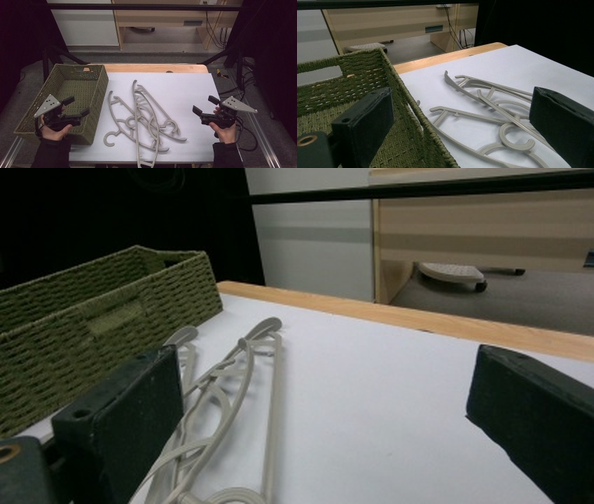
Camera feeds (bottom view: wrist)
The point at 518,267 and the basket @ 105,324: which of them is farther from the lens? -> the point at 518,267
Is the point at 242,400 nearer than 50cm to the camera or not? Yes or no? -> yes
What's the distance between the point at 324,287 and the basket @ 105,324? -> 139.7cm
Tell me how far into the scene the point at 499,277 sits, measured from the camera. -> 184.0cm
